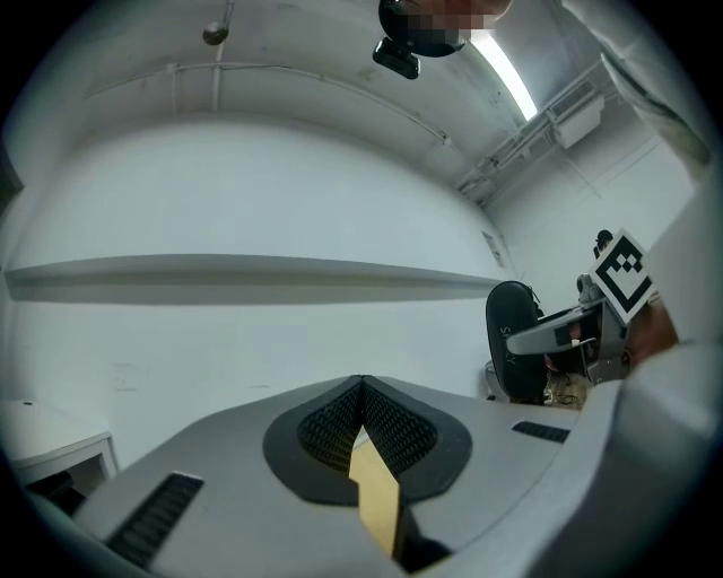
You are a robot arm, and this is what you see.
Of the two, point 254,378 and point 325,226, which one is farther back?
point 325,226

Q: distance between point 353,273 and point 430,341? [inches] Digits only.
27.2

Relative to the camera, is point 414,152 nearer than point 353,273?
no

